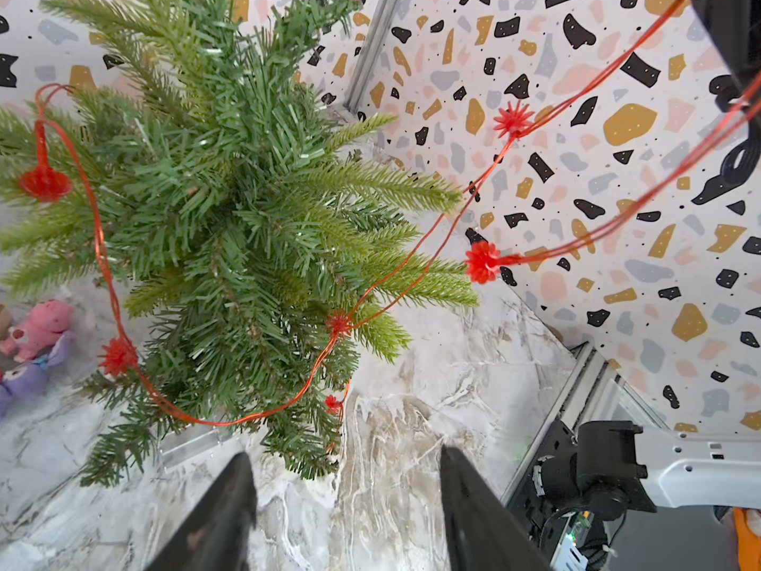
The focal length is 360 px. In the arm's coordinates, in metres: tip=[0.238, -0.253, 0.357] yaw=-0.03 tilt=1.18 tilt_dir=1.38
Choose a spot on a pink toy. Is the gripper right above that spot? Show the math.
Pink toy: pixel (35, 335)
Going straight down, the gripper lands at: (222, 547)
Error right in the picture ≈ -0.220 m
Error up in the picture ≈ 0.157 m
Picture right, in the arm's axes = (cos(yaw), sin(yaw)) = (cos(-0.03), sin(-0.03)) = (1.000, -0.030)
Picture up, in the arm's axes = (-sin(yaw), cos(yaw)) = (0.030, 1.000)
Move = error right × picture right + error up × picture up = -0.220 × (1.000, -0.030) + 0.157 × (0.030, 1.000) = (-0.215, 0.164) m
Goal = tip + move = (0.238, -0.253) + (-0.215, 0.164) = (0.023, -0.089) m
Length of the move = √((-0.215)² + 0.164²) = 0.270 m
Lined up (within 0.02 m)? 0.270 ≥ 0.02, so no
